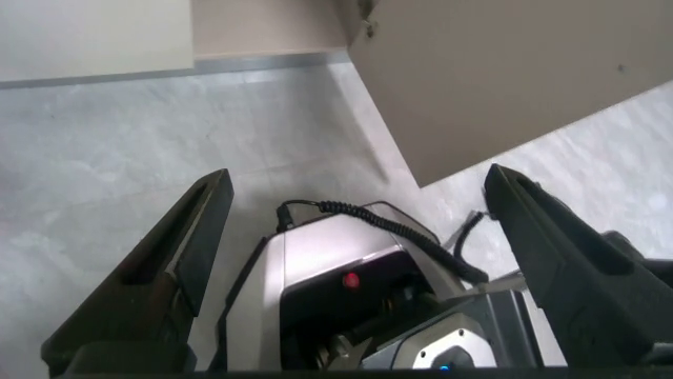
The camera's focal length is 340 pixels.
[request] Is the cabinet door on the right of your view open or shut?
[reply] The cabinet door is open.
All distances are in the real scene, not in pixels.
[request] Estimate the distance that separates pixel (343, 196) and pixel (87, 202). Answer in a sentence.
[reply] It comes to 22.2 in.
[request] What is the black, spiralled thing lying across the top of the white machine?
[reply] A coiled cable
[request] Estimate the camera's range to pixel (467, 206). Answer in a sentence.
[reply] I'd estimate 40.9 in.
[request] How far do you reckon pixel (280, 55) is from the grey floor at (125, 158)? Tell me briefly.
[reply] Roughly 16.0 in in a straight line.
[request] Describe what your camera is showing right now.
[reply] Looking down between two black gripper fingers, I see a white and black machine with cables on a grey floor, next to a pale cabinet.
